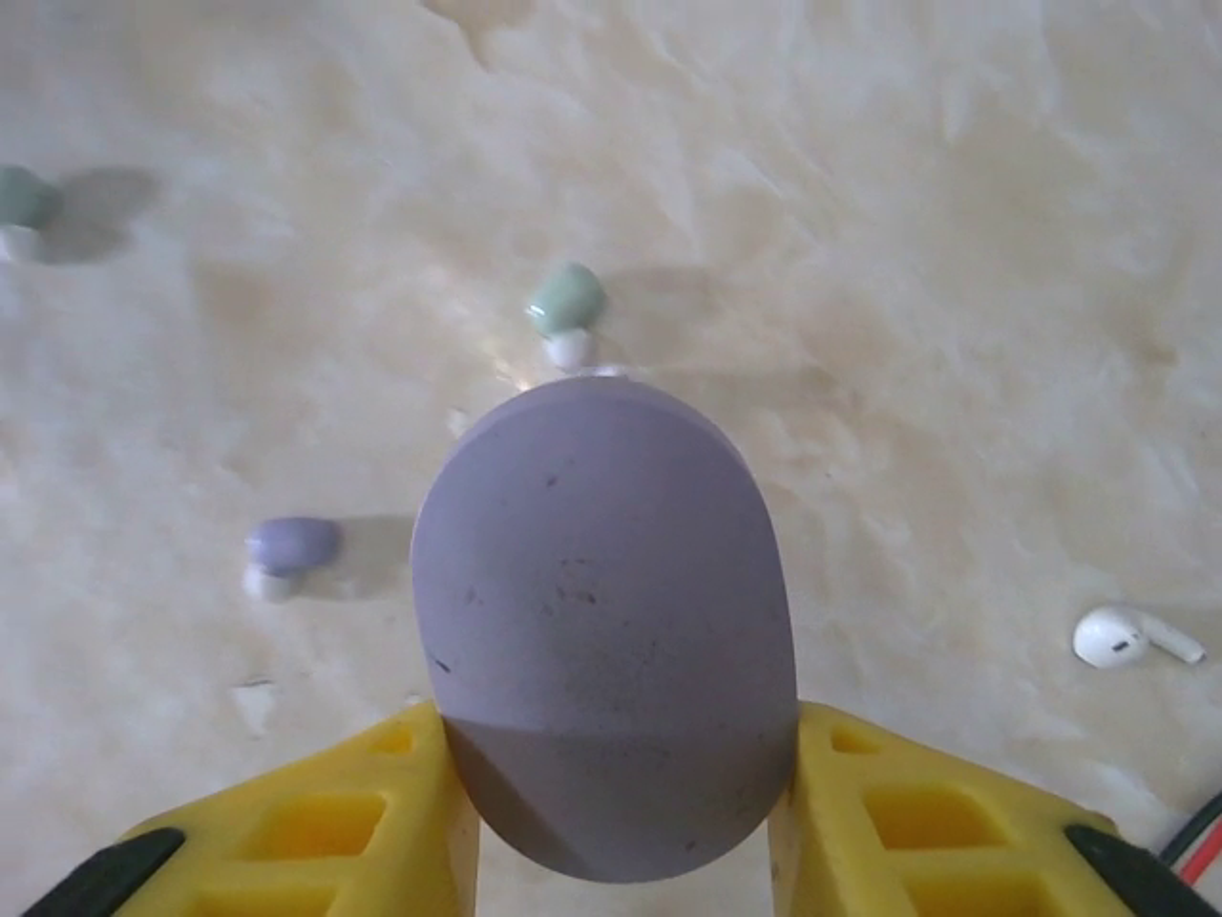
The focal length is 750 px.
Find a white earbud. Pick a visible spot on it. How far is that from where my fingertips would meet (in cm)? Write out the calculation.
Where the fingertips would meet: pixel (616, 750), depth ≈ 9.3 cm
White earbud: pixel (1114, 635), depth ≈ 19.1 cm
Forward = object depth - fingertip depth = 19.1 - 9.3 = 9.8 cm
Right of the fingertips ≈ 12.9 cm
Down from the fingertips ≈ 0.8 cm
Distance = √(forward² + right² + down²) = √(9.8² + 12.9² + 0.8²) = 16.2 cm
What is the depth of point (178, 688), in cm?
21.2
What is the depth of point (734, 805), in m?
0.085
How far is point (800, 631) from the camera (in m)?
0.205
